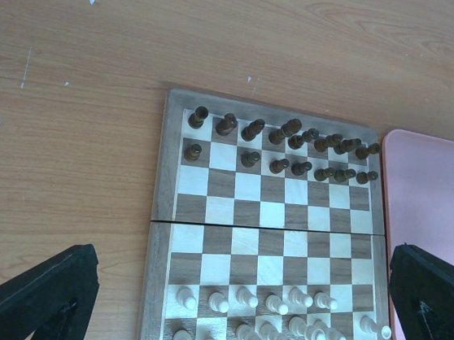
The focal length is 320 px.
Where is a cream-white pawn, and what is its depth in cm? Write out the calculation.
Position in the image: (276, 305)
Edge pixels: (267, 297), (285, 314)
Span in the image = sqrt((285 - 267)^2 + (314 - 297)^2) = 25 px
True span: about 2.4 cm
Distance from the camera = focal length * true span / span in the image = 320 * 2.4 / 25 = 30.7 cm
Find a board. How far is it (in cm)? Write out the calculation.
Position in the image: (327, 222)
Edge pixels: (264, 106), (264, 320)
Span in the image = 320 - 106 = 214 px
True span: about 23.7 cm
Distance from the camera = focal length * true span / span in the image = 320 * 23.7 / 214 = 35.4 cm
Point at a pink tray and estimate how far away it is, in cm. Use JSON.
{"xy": [434, 197], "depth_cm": 48.0}
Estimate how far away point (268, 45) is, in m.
0.439
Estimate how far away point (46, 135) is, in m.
0.315
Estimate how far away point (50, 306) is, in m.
0.073
